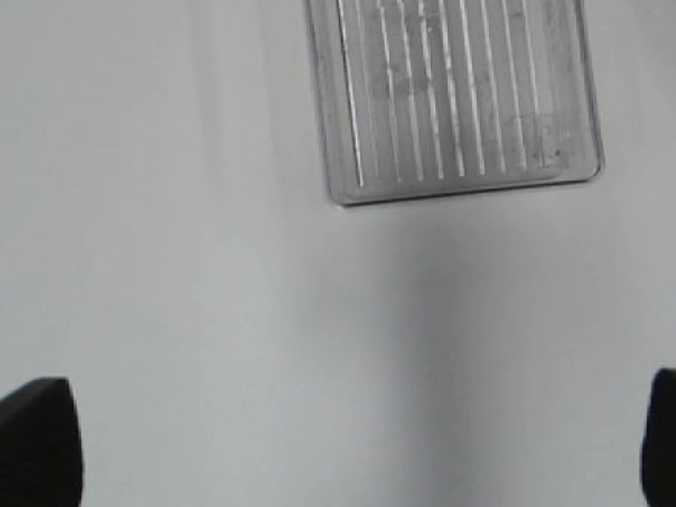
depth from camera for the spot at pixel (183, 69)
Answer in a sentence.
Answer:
Judging by eye, the spot at pixel (183, 69) is 413 mm from the camera.
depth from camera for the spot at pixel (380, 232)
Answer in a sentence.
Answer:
Judging by eye, the spot at pixel (380, 232) is 407 mm from the camera.
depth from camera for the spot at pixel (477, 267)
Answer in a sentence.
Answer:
Judging by eye, the spot at pixel (477, 267) is 405 mm from the camera.
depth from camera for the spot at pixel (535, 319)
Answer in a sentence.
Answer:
Judging by eye, the spot at pixel (535, 319) is 403 mm from the camera.
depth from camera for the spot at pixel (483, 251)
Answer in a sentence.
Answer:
Judging by eye, the spot at pixel (483, 251) is 405 mm from the camera.
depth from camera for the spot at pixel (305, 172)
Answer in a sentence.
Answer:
Judging by eye, the spot at pixel (305, 172) is 409 mm from the camera.
